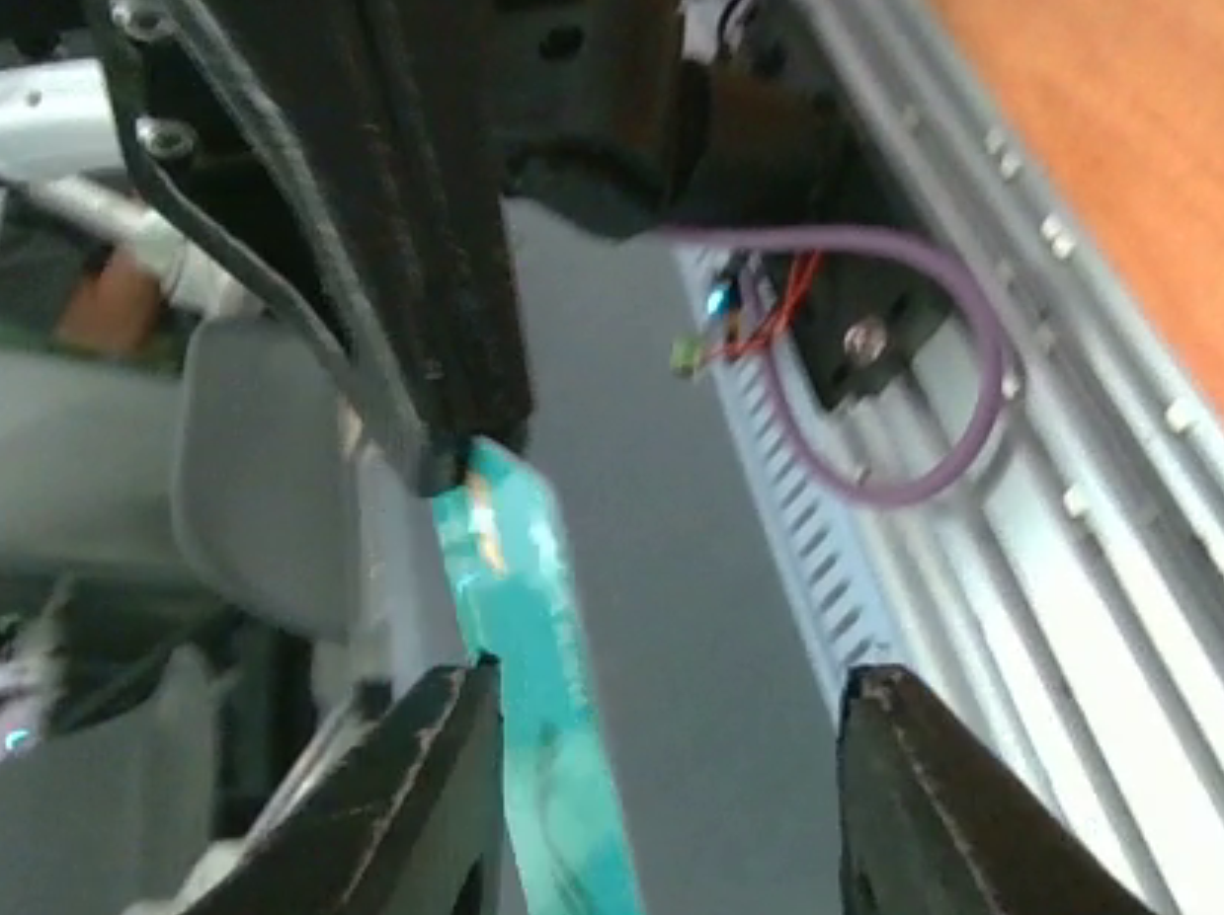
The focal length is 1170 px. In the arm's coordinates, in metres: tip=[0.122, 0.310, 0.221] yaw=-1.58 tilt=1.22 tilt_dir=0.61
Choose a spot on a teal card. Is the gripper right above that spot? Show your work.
Teal card: at (502, 534)
Spot straight below the gripper: right of the image
Offset right in the image ~ -0.015 m
Offset up in the image ~ 0.017 m
Image right, in the arm's axes = (cos(yaw), sin(yaw)) = (cos(-1.58), sin(-1.58)) = (-0.009, -1.000)
Image up, in the arm's axes = (-sin(yaw), cos(yaw)) = (1.000, -0.009)
Move = offset right * image right + offset up * image up = -0.015 * (-0.009, -1.000) + 0.017 * (1.000, -0.009) = (0.017, 0.015) m
New position = tip + move = (0.122, 0.310) + (0.017, 0.015) = (0.139, 0.325) m
Length of the move = sqrt(0.017**2 + 0.015**2) = 0.023 m
Lined up (within 0.02 m)? 0.023 >= 0.02, so no
